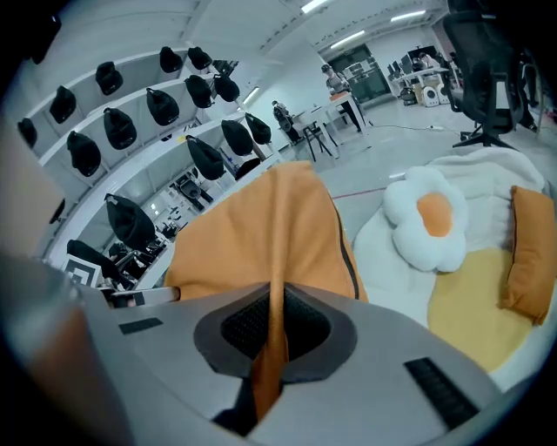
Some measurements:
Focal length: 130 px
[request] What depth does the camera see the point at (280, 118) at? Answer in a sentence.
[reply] I'd estimate 326.1 cm.
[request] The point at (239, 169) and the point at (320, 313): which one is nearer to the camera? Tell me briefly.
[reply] The point at (320, 313), it seems.
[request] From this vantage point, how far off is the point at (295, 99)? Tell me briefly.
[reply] 326.7 cm or so.
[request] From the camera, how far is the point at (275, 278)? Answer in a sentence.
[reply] The camera is 10.3 cm from the point at (275, 278).
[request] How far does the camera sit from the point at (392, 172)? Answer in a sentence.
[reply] It's about 91.0 cm away.
